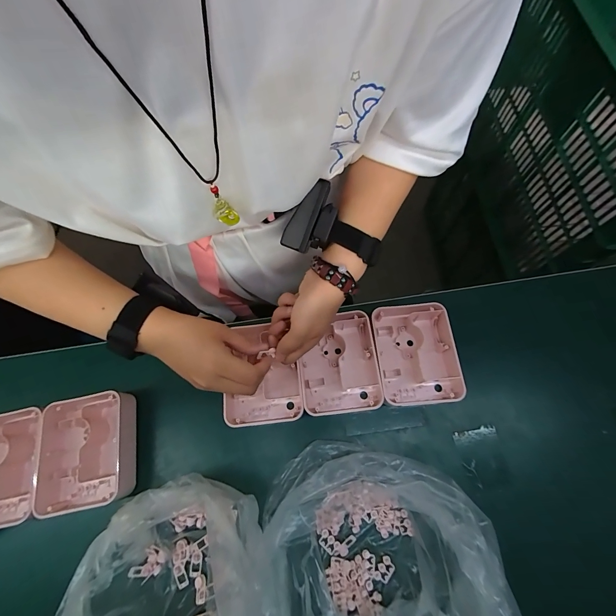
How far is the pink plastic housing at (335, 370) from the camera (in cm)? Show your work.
Endpoints: (338, 313), (353, 412)
True size ≈ 13.5 cm
Apparent size = √((353 - 338)² + (412 - 313)²) = 100 px
Focal length ≈ 300 px
Depth = focal length × true size / apparent size = 300 × 13.5 / 100 = 40.5 cm
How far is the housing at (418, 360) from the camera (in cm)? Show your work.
Endpoints: (410, 304), (427, 404)
True size ≈ 13.6 cm
Apparent size = √((427 - 410)² + (404 - 304)²) = 101 px
Depth = focal length × true size / apparent size = 300 × 13.6 / 101 = 40.4 cm
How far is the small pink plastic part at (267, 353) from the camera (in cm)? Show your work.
Endpoints: (257, 354), (275, 353)
True size ≈ 1.9 cm
Apparent size = √((275 - 257)² + (354 - 353)²) = 18 px
Depth = focal length × true size / apparent size = 300 × 1.9 / 18 = 31.7 cm
